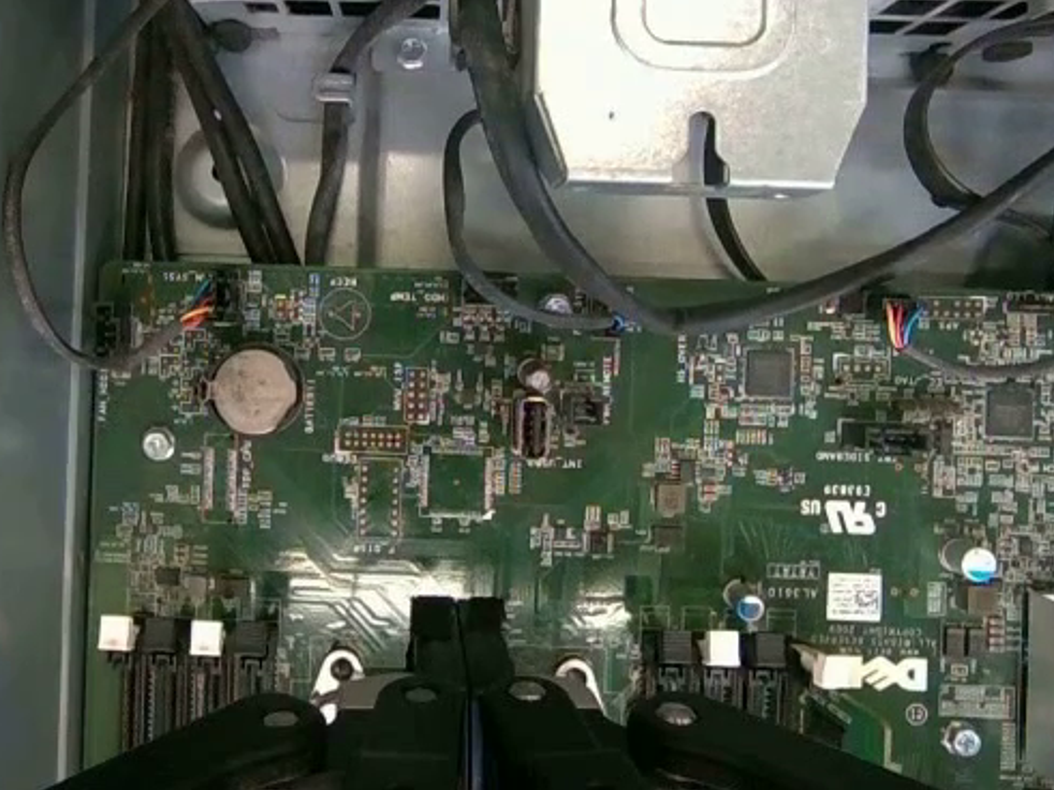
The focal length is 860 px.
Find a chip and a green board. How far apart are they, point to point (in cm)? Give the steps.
Chip: at (1007, 402), depth ≈ 20.2 cm
Green board: at (788, 458), depth ≈ 20.3 cm
Difference across the image ≈ 5.4 cm
Depth difference = 20.3 - 20.2 = 0.1 cm
Straight-line distance = √(difference across the image² + depth difference²) = √(5.4² + 0.1²) = 5.4 cm
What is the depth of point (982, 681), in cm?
20.1
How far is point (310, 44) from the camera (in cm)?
22.5
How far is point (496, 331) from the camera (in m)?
0.205
